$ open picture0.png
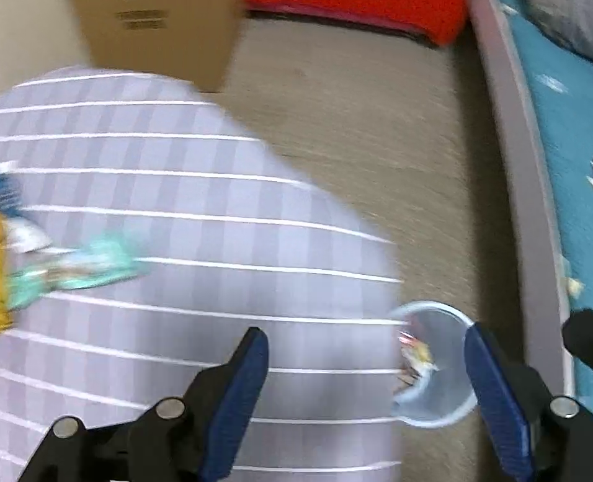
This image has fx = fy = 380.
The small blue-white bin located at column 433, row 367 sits 842 mm from the camera.
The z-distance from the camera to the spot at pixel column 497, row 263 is 1020 mm.
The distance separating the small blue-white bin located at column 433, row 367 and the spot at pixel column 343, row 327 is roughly 710 mm.
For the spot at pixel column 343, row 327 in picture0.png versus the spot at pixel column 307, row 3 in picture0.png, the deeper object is the spot at pixel column 307, row 3 in picture0.png.
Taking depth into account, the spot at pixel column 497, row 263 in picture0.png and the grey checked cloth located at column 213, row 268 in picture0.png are 1005 mm apart.
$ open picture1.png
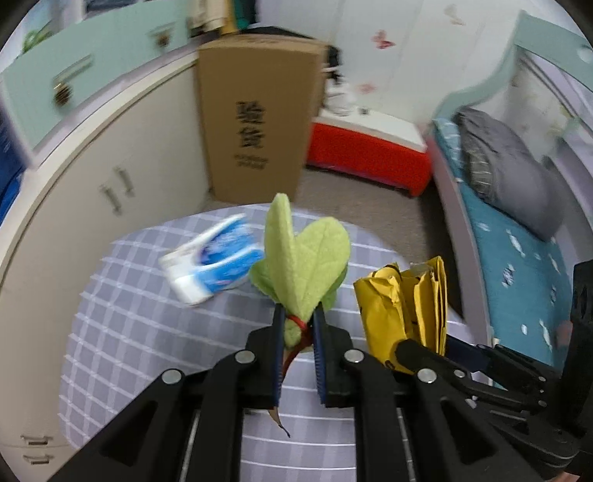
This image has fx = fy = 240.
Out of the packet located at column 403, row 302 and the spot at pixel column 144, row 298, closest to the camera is the packet located at column 403, row 302.
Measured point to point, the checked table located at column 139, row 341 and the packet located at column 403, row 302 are 285 mm apart.
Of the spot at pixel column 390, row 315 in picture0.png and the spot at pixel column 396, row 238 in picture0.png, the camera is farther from the spot at pixel column 396, row 238 in picture0.png.
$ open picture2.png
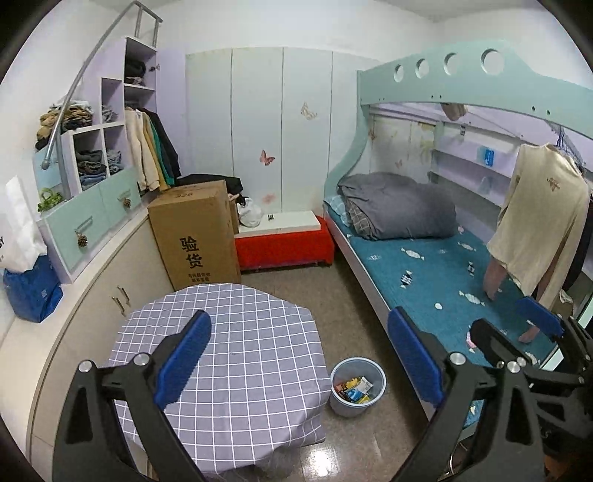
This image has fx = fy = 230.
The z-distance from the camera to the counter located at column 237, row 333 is 546 mm.
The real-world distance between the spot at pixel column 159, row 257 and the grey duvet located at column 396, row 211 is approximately 1586 mm.
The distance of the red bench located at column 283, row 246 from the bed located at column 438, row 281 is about 1142 mm.
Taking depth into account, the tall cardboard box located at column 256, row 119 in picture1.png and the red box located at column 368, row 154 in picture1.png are 708 mm apart.
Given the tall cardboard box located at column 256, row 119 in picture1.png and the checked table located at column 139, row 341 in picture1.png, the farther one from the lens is the tall cardboard box.
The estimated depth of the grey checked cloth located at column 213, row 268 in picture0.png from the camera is 255 mm.
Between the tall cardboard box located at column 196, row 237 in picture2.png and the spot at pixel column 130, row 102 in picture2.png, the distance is 1248 mm.
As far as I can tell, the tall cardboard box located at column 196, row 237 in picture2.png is 1232 mm from the camera.
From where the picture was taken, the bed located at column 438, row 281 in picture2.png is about 1110 mm away.
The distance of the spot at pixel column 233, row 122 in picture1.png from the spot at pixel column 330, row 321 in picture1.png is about 860 mm.
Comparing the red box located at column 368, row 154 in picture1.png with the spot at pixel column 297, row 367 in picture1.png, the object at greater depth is the red box located at column 368, row 154 in picture1.png.
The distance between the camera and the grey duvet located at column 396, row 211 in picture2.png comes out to 1430 mm.
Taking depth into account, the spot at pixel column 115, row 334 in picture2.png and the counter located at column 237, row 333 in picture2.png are 666 mm apart.
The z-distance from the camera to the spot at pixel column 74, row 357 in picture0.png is 229 mm.
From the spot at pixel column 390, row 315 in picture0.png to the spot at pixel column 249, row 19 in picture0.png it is 1393 mm.
